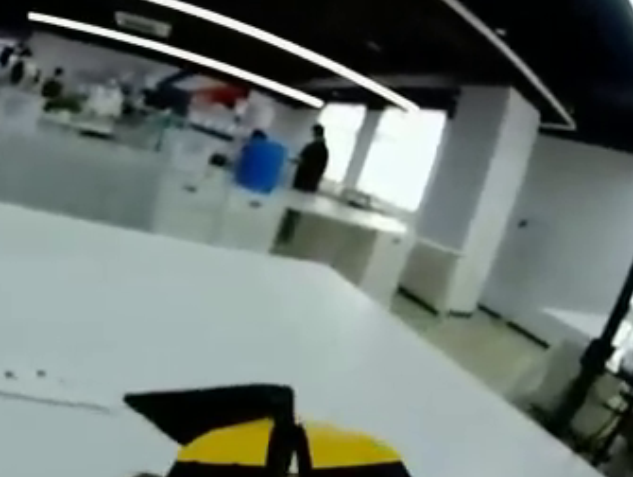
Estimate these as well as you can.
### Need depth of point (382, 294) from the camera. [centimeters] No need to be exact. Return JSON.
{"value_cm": 320}

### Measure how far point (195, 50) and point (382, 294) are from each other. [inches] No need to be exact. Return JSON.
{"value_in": 177}

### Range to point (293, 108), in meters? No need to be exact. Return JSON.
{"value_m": 6.07}

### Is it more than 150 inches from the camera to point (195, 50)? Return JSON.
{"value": true}

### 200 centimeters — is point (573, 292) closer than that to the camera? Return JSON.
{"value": false}

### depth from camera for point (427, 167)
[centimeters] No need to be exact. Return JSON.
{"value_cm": 496}

